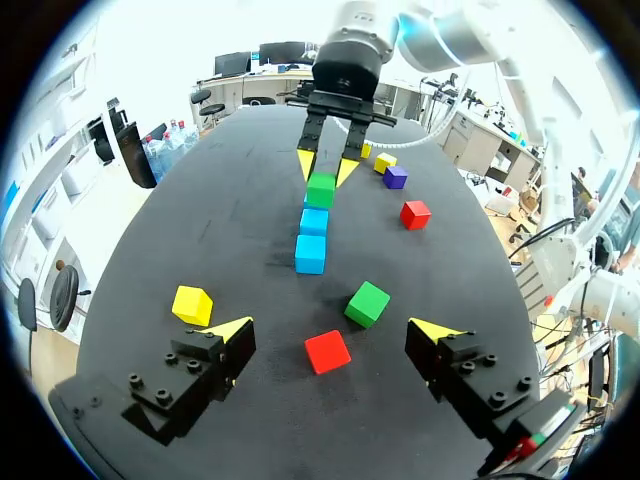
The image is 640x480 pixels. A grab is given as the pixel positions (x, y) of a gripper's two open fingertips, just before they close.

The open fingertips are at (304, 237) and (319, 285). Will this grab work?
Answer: Yes

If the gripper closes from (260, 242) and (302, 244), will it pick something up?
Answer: No

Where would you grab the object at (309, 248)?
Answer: [[287, 258], [332, 260]]

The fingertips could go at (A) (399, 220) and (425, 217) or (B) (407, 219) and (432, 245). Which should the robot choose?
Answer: A

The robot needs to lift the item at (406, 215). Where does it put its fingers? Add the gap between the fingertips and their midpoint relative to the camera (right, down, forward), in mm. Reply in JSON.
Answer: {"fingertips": [[386, 211], [437, 228]], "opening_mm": 83, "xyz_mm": [123, -37, 294]}

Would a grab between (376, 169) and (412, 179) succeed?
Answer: No

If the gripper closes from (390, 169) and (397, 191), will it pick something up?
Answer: No

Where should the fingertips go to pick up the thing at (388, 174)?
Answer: [[376, 182], [410, 181]]

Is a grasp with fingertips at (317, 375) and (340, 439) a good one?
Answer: No

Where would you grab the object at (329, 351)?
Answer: [[297, 365], [351, 345]]

